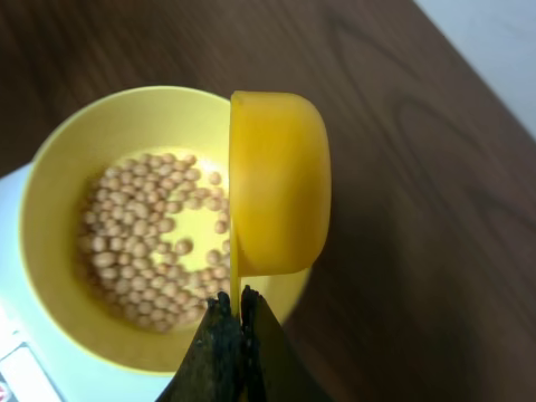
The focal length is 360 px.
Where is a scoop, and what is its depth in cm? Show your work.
Position in the image: (280, 176)
Edges: (230, 202), (329, 202)
Size in the image = 329 - 230 = 99 px
Actual size ≈ 2.9 cm
Depth = focal length × actual size / size in the image = 360 × 2.9 / 99 = 10.5 cm
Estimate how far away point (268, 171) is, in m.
0.099
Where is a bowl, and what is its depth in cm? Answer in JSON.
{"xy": [152, 118], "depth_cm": 17.1}
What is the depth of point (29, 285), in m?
0.127
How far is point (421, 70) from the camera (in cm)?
33.0
